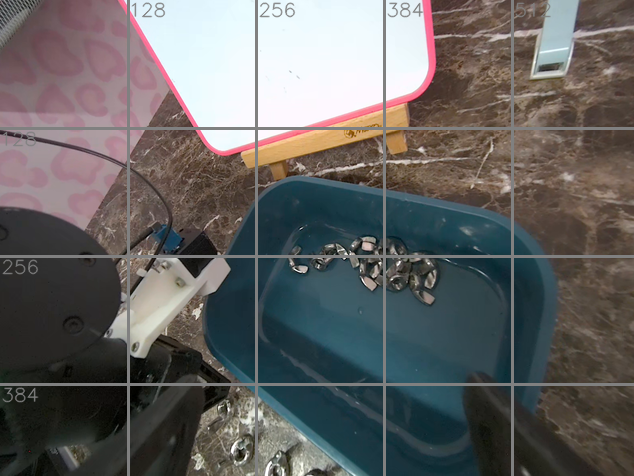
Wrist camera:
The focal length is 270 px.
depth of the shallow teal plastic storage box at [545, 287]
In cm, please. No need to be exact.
14 centimeters.
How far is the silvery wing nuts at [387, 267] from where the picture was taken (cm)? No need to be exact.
25 centimeters.
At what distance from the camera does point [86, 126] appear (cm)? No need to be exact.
59 centimeters.
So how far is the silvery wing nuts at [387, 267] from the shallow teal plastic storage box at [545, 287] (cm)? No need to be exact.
12 centimeters.
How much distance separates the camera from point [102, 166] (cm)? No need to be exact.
62 centimeters.
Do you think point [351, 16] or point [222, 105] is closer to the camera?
Point [351, 16].
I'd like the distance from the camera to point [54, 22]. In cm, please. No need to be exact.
53 centimeters.
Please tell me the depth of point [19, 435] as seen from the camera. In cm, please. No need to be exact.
13 centimeters.
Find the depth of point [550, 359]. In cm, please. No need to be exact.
18 centimeters.
